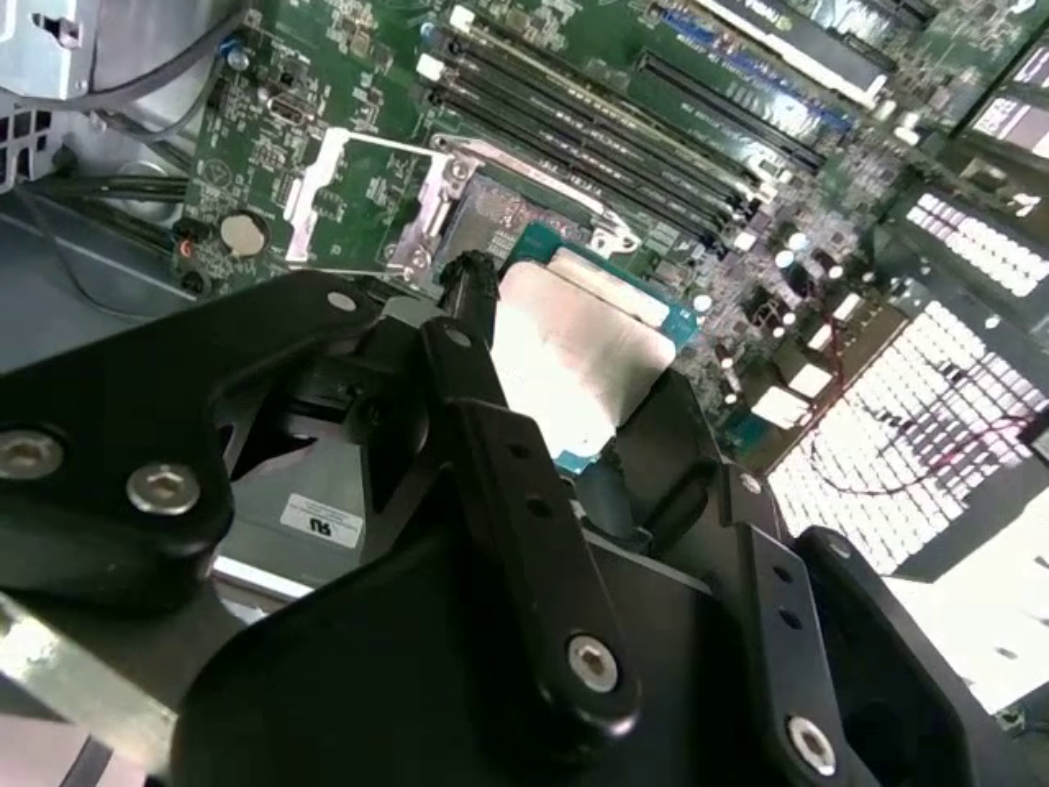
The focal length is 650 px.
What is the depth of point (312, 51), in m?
0.262
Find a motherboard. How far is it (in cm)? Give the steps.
Position in the image: (715, 146)
Endpoints: (186, 209), (887, 209)
Apparent size = 887 - 186 = 701 px
Actual size: about 32.0 cm
Depth = focal length * actual size / apparent size = 650 * 32.0 / 701 = 29.7 cm
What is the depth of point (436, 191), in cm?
28.2
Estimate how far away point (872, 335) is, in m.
0.293
